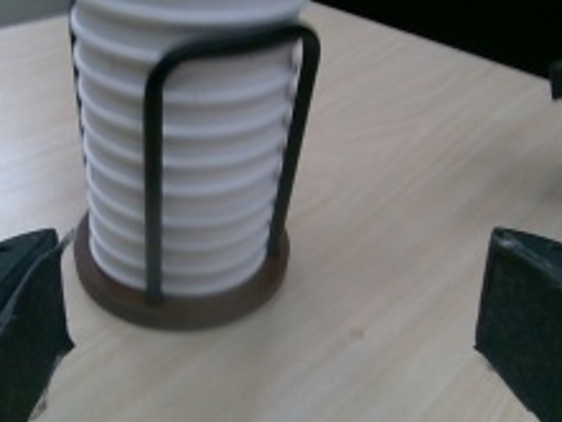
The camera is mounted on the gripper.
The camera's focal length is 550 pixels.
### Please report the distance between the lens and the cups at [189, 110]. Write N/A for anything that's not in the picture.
0.188 m.

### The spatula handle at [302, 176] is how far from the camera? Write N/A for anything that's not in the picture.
N/A

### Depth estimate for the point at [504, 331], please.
0.093 m.

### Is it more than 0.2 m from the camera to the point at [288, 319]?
Yes.

